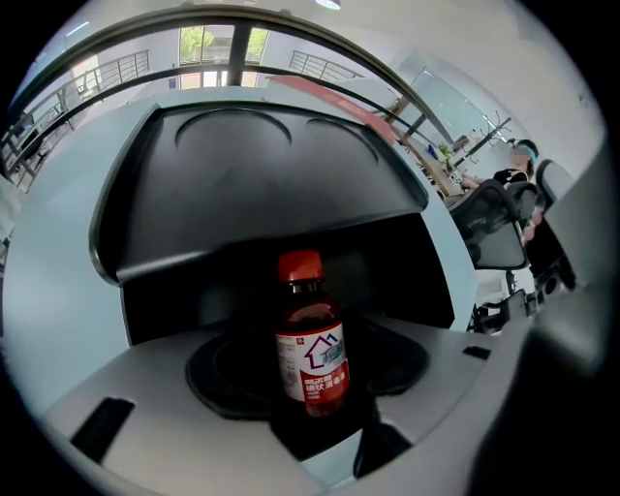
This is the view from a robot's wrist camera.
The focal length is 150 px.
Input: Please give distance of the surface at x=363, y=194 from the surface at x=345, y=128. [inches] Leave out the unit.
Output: 4.3
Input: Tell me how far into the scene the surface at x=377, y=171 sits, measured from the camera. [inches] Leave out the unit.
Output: 4.9
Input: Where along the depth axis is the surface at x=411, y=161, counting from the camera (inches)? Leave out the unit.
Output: 16.8
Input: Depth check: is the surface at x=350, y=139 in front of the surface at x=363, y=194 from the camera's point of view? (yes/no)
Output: No.
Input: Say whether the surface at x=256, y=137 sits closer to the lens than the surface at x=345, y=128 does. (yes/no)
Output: Yes.
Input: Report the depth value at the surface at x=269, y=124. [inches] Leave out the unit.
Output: 4.0
